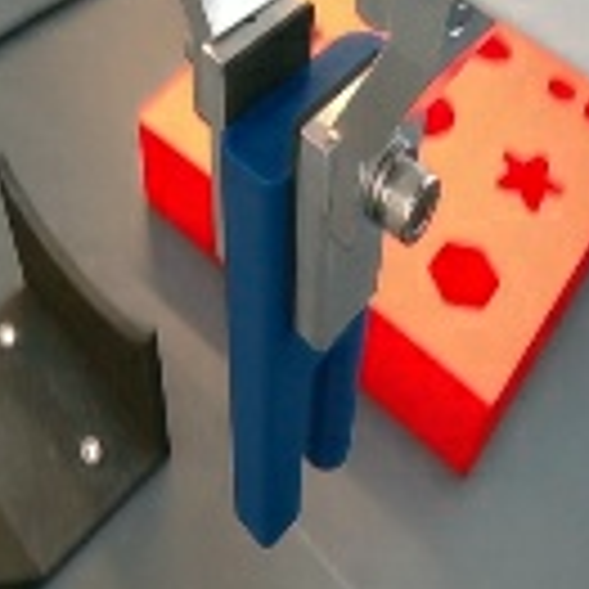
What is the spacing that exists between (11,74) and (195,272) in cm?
19.5

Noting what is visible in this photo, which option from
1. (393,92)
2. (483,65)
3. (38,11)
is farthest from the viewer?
(38,11)

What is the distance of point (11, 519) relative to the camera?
0.319 meters

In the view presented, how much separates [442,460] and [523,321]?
0.066 meters

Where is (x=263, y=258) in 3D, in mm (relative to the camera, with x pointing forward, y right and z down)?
(138, -6, -5)

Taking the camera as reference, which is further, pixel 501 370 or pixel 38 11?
pixel 38 11

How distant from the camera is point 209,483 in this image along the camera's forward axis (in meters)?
0.344

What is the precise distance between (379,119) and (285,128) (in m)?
0.028

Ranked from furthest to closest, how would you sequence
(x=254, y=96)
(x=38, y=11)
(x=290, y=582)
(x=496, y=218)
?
1. (x=38, y=11)
2. (x=496, y=218)
3. (x=290, y=582)
4. (x=254, y=96)

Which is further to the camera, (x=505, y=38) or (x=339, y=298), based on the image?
(x=505, y=38)

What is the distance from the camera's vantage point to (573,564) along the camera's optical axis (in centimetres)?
33.5

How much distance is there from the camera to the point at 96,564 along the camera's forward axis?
0.318 meters

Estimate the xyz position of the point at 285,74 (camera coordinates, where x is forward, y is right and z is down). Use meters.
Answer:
(0.142, -0.002, -0.032)

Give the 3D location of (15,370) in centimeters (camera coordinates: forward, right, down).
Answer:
(36.2, -14.7, 3.0)

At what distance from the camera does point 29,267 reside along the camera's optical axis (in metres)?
0.371

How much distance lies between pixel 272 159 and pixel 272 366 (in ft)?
0.130

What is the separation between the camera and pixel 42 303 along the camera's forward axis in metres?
0.382

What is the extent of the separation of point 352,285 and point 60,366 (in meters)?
0.264

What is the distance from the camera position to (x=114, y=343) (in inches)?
12.67

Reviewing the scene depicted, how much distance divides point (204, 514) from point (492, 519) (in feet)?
0.466

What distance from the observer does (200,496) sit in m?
0.340

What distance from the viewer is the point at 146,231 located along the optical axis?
42.8cm
